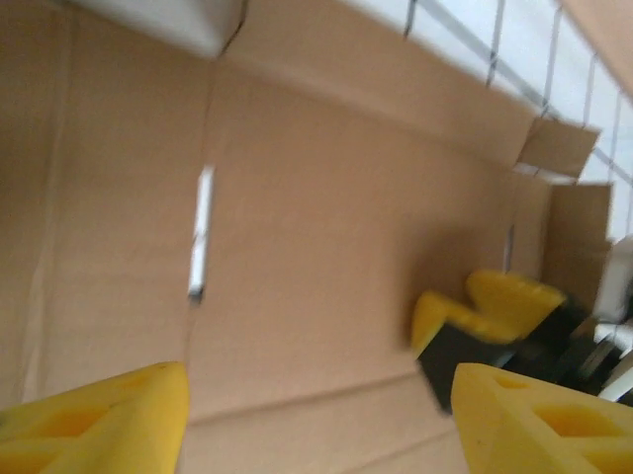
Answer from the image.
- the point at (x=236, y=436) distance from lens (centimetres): 18.6
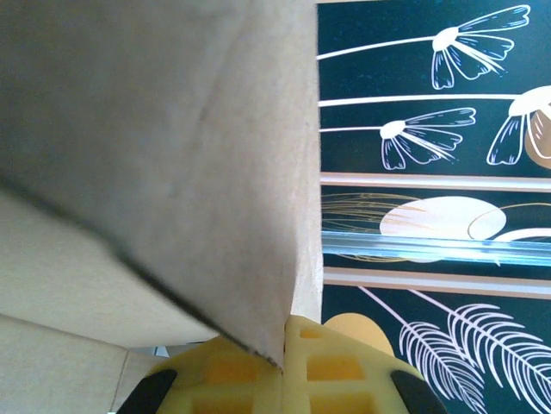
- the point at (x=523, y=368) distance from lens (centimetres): 68.6
